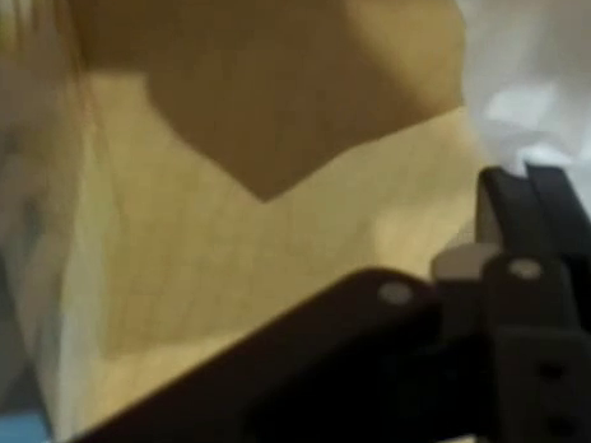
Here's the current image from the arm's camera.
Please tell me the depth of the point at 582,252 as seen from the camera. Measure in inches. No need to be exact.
About 5 inches

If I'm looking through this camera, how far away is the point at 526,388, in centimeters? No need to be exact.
About 9 centimeters

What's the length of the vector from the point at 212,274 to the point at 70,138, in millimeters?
About 90 millimeters

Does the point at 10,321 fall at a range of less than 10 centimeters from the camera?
No

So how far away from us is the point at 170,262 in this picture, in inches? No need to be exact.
About 11 inches

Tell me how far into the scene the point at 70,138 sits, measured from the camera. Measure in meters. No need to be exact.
About 0.21 meters

